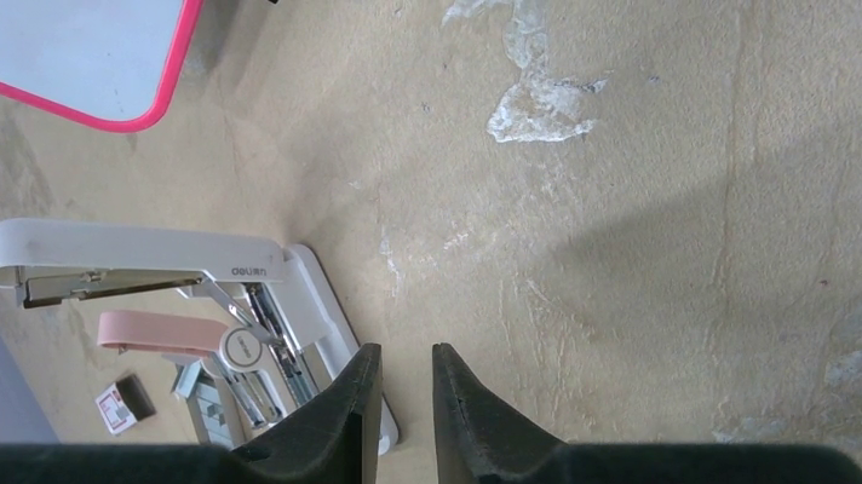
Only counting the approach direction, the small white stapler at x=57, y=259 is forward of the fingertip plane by 0.03 m.
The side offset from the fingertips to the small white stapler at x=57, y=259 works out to 0.11 m left.
